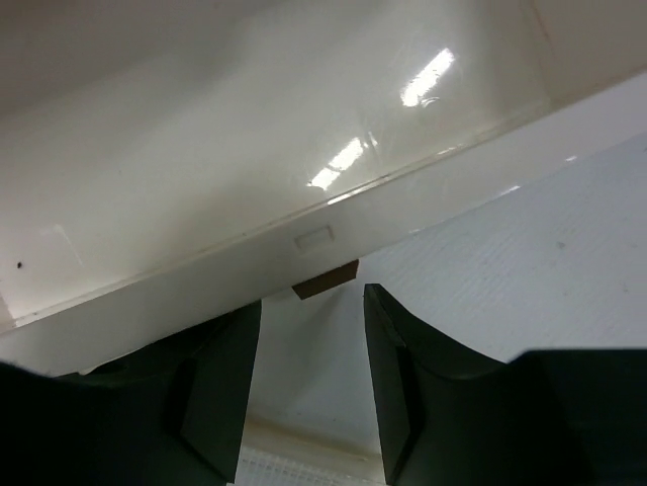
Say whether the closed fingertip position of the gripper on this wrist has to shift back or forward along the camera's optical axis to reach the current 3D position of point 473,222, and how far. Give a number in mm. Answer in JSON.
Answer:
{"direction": "forward", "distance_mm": 21}

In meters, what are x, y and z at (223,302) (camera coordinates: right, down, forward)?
(-0.024, 0.013, 0.094)

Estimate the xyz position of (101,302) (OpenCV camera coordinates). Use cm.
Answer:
(-5.1, 1.2, 9.0)

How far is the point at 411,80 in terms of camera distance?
0.162 m

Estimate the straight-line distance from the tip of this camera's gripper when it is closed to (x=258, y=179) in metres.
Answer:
0.051

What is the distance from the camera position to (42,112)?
0.487 feet

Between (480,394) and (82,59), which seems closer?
(480,394)

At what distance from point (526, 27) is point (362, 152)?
87 mm

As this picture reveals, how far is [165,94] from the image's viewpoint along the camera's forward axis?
15.2 centimetres

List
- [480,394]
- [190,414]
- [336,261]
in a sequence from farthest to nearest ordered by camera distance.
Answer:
[336,261] → [190,414] → [480,394]

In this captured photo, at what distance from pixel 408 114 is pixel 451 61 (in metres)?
0.029

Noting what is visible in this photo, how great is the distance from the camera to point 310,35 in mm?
156

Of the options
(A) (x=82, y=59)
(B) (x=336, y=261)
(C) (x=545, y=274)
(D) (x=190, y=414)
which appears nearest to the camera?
(D) (x=190, y=414)

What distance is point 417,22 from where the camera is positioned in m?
0.160

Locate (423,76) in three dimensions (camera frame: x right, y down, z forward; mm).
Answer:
(40, -71, 162)

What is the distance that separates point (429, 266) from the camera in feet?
0.559

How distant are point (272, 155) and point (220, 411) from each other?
0.332 ft

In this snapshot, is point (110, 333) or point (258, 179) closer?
point (110, 333)

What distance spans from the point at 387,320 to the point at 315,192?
2.97 inches

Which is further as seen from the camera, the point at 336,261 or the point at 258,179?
the point at 258,179

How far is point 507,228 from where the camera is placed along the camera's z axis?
0.172 meters

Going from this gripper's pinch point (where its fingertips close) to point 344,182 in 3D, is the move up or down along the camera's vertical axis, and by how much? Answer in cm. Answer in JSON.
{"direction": "up", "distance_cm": 4.3}

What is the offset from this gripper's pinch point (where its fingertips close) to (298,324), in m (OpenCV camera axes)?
(-0.006, 0.016, 0.018)

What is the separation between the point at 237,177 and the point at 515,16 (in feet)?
0.440

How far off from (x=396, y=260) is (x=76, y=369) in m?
0.120

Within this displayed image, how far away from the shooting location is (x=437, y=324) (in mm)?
173

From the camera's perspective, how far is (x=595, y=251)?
177 millimetres
